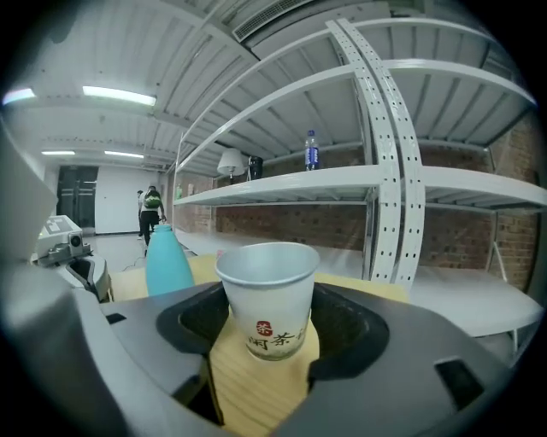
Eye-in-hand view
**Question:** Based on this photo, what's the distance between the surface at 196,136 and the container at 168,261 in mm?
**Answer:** About 1722 mm

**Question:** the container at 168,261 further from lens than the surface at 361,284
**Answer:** No

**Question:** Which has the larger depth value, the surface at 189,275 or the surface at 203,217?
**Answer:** The surface at 203,217

